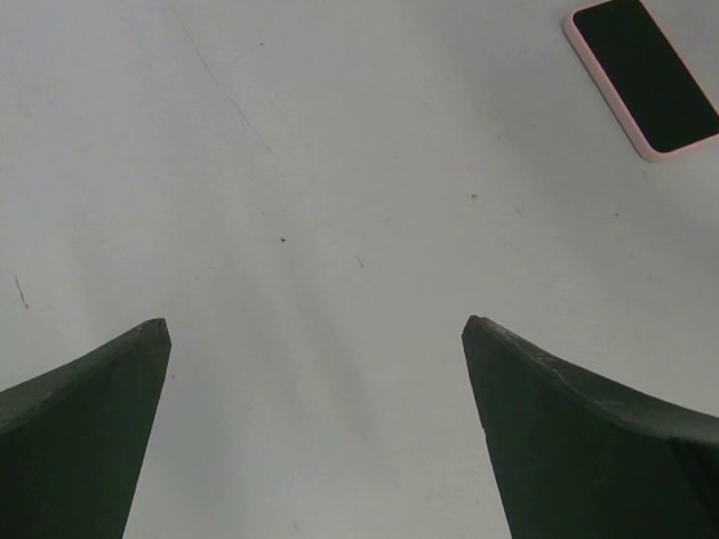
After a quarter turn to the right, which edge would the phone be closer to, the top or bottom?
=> bottom
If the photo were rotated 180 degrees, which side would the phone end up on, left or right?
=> left
